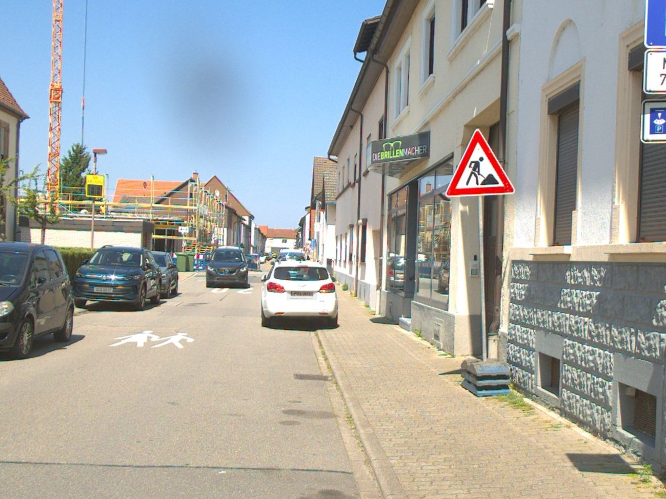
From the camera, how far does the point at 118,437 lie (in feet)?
23.0

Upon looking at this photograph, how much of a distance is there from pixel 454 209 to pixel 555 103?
5.05 metres

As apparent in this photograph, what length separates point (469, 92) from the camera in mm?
12940

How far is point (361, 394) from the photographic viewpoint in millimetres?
9801

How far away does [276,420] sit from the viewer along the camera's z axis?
8166mm

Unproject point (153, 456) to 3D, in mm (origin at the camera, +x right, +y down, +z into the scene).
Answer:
(-1404, 1549, 6508)

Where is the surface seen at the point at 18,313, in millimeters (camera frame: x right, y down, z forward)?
(-4472, 874, 11905)

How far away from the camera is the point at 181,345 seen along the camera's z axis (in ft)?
48.8

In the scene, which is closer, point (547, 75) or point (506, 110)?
point (547, 75)

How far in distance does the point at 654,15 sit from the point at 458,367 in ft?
25.9

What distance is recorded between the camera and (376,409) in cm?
875

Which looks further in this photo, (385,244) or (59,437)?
(385,244)

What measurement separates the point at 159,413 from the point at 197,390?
1.61 meters

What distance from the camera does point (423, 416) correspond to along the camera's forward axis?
8.38 meters

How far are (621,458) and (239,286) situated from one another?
32.6 metres

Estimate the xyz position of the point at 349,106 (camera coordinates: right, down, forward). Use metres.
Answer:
(0.65, -5.26, 32.13)

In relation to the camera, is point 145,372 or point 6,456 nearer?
point 6,456

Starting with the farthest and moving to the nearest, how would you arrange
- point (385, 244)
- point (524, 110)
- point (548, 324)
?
1. point (385, 244)
2. point (524, 110)
3. point (548, 324)

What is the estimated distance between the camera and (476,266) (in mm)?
13244

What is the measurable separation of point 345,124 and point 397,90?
14.6 meters

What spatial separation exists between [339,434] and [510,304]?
11.6 ft

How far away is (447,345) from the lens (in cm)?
1406

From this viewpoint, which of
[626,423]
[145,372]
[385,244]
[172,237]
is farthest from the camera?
[172,237]
